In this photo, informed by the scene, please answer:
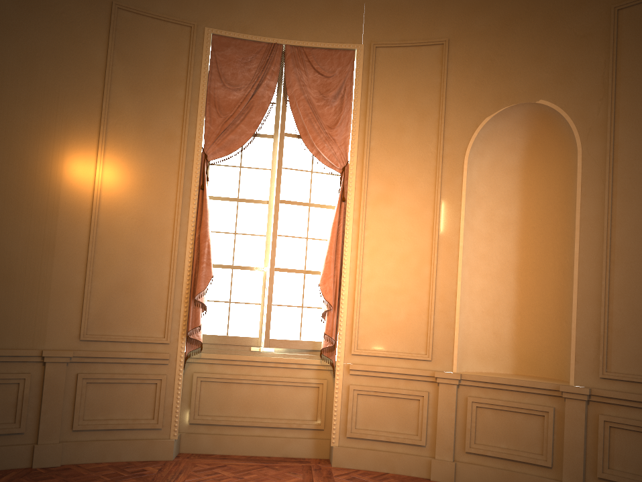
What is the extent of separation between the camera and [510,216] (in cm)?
523

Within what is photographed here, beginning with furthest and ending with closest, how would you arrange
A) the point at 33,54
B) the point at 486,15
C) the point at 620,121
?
1. the point at 486,15
2. the point at 33,54
3. the point at 620,121

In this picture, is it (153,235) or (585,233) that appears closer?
(585,233)

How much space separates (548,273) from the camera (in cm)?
499

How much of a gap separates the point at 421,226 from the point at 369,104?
1209 millimetres

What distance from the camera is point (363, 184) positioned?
5.31 m

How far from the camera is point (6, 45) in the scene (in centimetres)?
469

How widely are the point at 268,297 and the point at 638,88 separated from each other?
3392 mm

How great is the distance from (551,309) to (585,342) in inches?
24.3

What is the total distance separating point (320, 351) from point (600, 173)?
9.14ft

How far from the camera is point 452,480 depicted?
4.67 m

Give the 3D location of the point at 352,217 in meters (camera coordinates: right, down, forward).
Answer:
(0.28, -0.20, 5.31)

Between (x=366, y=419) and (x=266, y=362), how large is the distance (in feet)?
3.40

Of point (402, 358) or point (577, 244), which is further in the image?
point (402, 358)

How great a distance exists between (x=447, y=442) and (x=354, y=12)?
389 cm

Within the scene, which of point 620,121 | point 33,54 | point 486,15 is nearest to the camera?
point 620,121

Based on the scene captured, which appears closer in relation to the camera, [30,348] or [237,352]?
[30,348]

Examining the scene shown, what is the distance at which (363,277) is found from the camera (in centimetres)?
522

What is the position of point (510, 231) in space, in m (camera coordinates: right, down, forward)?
(1.68, -0.08, 5.22)

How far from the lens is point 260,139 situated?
5.64m

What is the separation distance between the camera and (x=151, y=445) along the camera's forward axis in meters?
4.92

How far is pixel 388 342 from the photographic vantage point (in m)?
5.09

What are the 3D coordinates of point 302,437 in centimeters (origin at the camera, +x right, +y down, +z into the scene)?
(-17, 178, 533)
